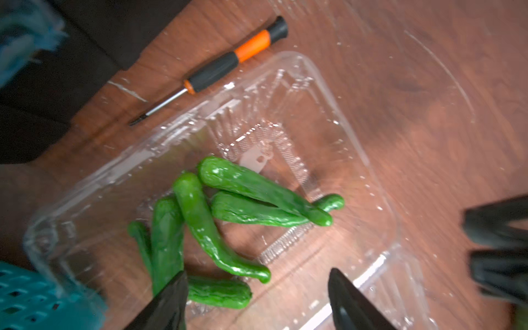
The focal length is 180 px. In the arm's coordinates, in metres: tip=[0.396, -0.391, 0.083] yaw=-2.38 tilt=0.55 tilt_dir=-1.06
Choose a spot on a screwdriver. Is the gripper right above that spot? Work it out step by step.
Screwdriver: at (215, 70)
Where the gripper would land: (250, 235)
Error right in the picture ≈ -0.028 m
Error up in the picture ≈ 0.125 m
Picture right, in the arm's axes = (cos(yaw), sin(yaw)) = (cos(-2.38), sin(-2.38)) = (-0.724, -0.690)
Picture up, in the arm's axes = (-sin(yaw), cos(yaw)) = (0.690, -0.724)
Move = error right * picture right + error up * picture up = -0.028 * (-0.724, -0.690) + 0.125 * (0.690, -0.724) = (0.107, -0.071) m
New position = tip + move = (0.396, -0.391) + (0.107, -0.071) = (0.503, -0.462) m
Length of the move = sqrt(0.107^2 + (-0.071)^2) = 0.128 m
Lined up (within 0.02 m)? 0.128 >= 0.02, so no
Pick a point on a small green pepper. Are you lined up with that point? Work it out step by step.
Small green pepper: at (228, 260)
Where the gripper would land: (250, 235)
Error right in the picture ≈ -0.017 m
Error up in the picture ≈ -0.010 m
Picture right, in the arm's axes = (cos(yaw), sin(yaw)) = (cos(-2.38), sin(-2.38)) = (-0.724, -0.690)
Picture up, in the arm's axes = (-sin(yaw), cos(yaw)) = (0.690, -0.724)
Move = error right * picture right + error up * picture up = -0.017 * (-0.724, -0.690) + (-0.010) * (0.690, -0.724) = (0.005, 0.019) m
New position = tip + move = (0.396, -0.391) + (0.005, 0.019) = (0.401, -0.372) m
Length of the move = sqrt(0.005^2 + 0.019^2) = 0.01965 m
Lined up (within 0.02 m)? 0.01965 < 0.02, so yes
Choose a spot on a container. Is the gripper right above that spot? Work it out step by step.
Container: at (272, 123)
Where the gripper would land: (250, 235)
Error right in the picture ≈ 0.019 m
Error up in the picture ≈ 0.091 m
Picture right, in the arm's axes = (cos(yaw), sin(yaw)) = (cos(-2.38), sin(-2.38)) = (-0.724, -0.690)
Picture up, in the arm's axes = (-sin(yaw), cos(yaw)) = (0.690, -0.724)
Move = error right * picture right + error up * picture up = 0.019 * (-0.724, -0.690) + 0.091 * (0.690, -0.724) = (0.049, -0.079) m
New position = tip + move = (0.396, -0.391) + (0.049, -0.079) = (0.445, -0.470) m
Length of the move = sqrt(0.049^2 + (-0.079)^2) = 0.093 m
Lined up (within 0.02 m)? 0.093 >= 0.02, so no
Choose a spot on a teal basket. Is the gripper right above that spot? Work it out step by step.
Teal basket: at (68, 315)
Where the gripper would land: (250, 235)
Error right in the picture ≈ -0.118 m
Error up in the picture ≈ -0.035 m
Picture right, in the arm's axes = (cos(yaw), sin(yaw)) = (cos(-2.38), sin(-2.38)) = (-0.724, -0.690)
Picture up, in the arm's axes = (-sin(yaw), cos(yaw)) = (0.690, -0.724)
Move = error right * picture right + error up * picture up = -0.118 * (-0.724, -0.690) + (-0.035) * (0.690, -0.724) = (0.061, 0.107) m
New position = tip + move = (0.396, -0.391) + (0.061, 0.107) = (0.457, -0.284) m
Length of the move = sqrt(0.061^2 + 0.107^2) = 0.123 m
Lined up (within 0.02 m)? 0.123 >= 0.02, so no
